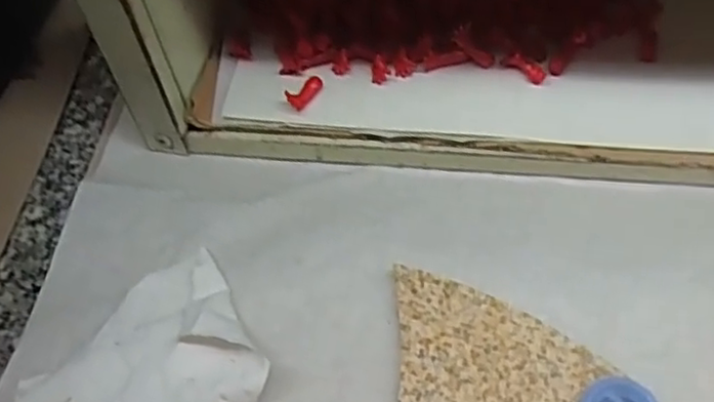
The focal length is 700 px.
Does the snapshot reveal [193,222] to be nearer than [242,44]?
Yes

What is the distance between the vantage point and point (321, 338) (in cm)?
27.8

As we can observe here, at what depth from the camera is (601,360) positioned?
0.258 m

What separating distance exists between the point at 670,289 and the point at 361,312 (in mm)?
127

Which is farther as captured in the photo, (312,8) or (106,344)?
(312,8)

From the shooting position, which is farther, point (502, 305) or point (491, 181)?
point (491, 181)

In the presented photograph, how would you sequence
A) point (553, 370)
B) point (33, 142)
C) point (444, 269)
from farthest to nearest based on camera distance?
point (33, 142)
point (444, 269)
point (553, 370)

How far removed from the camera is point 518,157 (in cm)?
31.1

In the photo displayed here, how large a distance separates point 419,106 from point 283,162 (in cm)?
6.8

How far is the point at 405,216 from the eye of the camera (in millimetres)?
305

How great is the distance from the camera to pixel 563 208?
303 mm

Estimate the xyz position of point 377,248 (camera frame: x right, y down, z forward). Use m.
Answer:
(0.009, 0.020, 0.298)

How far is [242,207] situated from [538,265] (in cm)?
13.2

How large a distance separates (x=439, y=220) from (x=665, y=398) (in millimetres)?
115

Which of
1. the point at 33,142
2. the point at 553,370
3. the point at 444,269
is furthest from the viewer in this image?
the point at 33,142

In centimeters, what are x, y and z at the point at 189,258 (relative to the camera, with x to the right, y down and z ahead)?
(-7.0, 2.5, 30.2)

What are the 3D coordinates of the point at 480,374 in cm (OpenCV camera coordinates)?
(4.7, 6.6, 26.0)

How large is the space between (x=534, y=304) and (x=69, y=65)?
0.253 metres

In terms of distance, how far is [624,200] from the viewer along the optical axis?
305 millimetres

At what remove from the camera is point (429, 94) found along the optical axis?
0.330m

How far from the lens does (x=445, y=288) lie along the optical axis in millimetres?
282

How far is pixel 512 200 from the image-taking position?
306 mm

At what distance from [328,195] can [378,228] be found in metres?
0.029
